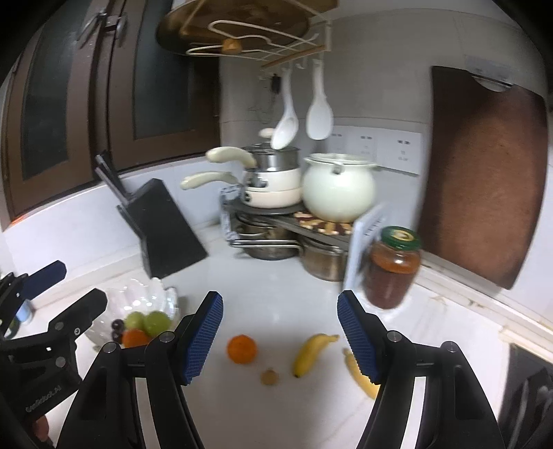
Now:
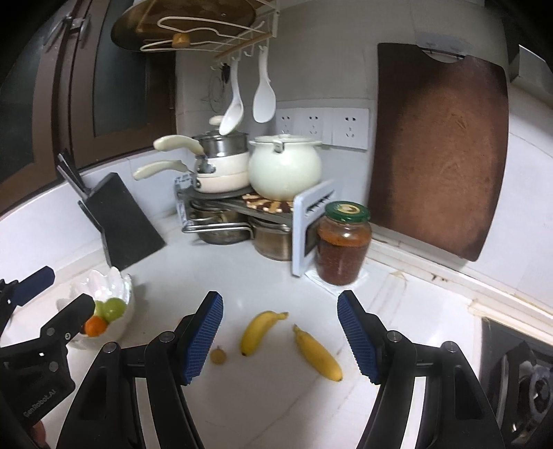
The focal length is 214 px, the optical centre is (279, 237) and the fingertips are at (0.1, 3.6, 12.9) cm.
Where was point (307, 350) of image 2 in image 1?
[356, 372]
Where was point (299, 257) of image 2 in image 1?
[352, 280]
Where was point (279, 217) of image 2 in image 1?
[333, 238]
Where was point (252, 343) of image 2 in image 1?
[304, 365]
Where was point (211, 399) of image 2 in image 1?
[257, 417]
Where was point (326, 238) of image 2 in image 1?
[380, 264]
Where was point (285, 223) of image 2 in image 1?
[338, 245]
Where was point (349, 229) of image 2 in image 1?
[402, 256]
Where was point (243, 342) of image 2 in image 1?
[295, 364]
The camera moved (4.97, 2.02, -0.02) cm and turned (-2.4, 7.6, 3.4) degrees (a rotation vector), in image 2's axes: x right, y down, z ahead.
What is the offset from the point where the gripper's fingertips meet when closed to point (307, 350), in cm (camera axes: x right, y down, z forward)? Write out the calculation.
Same point in image 1: (356, 372)
Lens distortion: too large to triangulate
Depth ≈ 25.7 cm
Right of the camera ≈ 3.8 cm
Down from the camera ≈ 15.2 cm
Offset = (right, down, depth) - fingertips = (3.8, 15.2, 25.7) - (0.1, 3.6, 12.9) = (3.7, 11.6, 12.8) cm
Between the fingers? no
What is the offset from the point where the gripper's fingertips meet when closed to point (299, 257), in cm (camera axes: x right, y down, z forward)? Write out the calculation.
Same point in image 1: (352, 280)
Lens distortion: too large to triangulate
Depth ≈ 38.6 cm
Right of the camera = (x - centre x) × depth / focal length = (299 - 279) × 38.6 / 214 = 3.6 cm
Down from the camera = (y - centre y) × depth / focal length = (257 - 237) × 38.6 / 214 = 3.6 cm
Offset = (right, down, depth) - fingertips = (3.6, 3.6, 38.6) - (0.1, 3.6, 12.9) = (3.5, 0.0, 25.7) cm
Between the fingers? no
